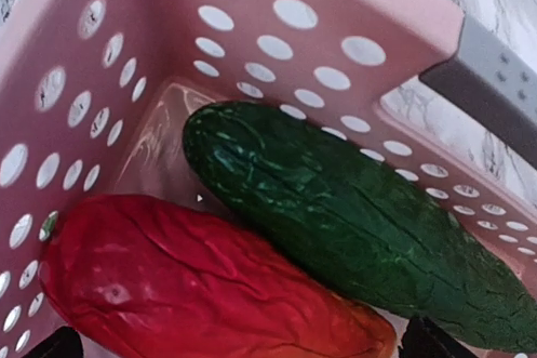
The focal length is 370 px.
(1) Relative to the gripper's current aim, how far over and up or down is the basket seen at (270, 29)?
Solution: 6 mm to the right, 80 mm up.
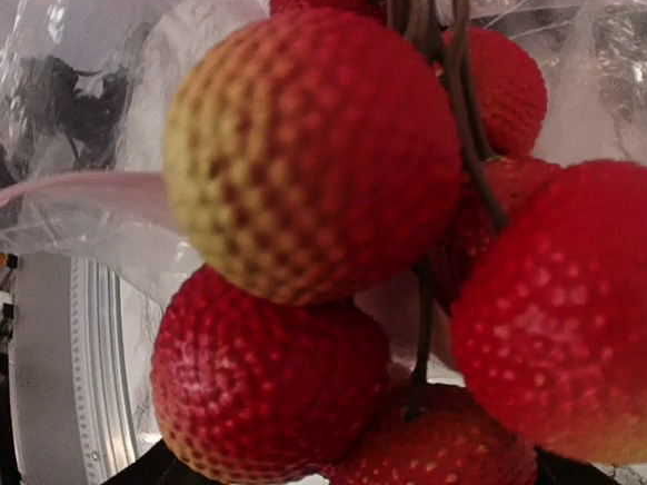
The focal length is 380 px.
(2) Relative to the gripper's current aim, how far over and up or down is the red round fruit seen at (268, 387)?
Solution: 12 mm to the left, 47 mm up.
